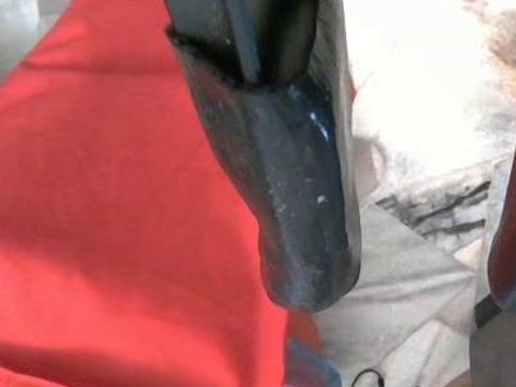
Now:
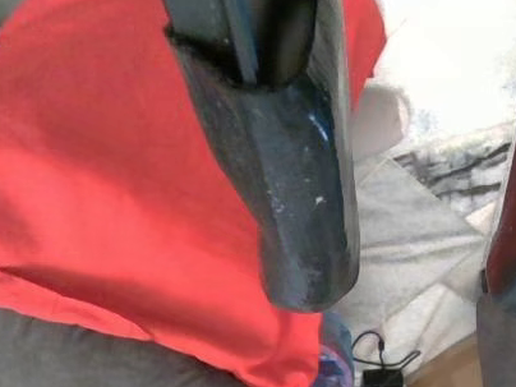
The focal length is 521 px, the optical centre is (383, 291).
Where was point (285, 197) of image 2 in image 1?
on the gripper
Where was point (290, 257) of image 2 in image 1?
on the gripper
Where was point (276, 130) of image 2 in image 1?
on the gripper
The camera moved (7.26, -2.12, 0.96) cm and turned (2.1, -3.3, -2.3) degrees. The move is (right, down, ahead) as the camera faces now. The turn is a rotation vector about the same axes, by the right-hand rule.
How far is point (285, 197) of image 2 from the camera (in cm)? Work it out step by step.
Match in image 1: it moves with the camera, so can't triangulate
Depth ≈ 6.5 cm
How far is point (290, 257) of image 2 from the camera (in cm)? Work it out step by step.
Match in image 1: it moves with the camera, so can't triangulate
Depth ≈ 7.7 cm
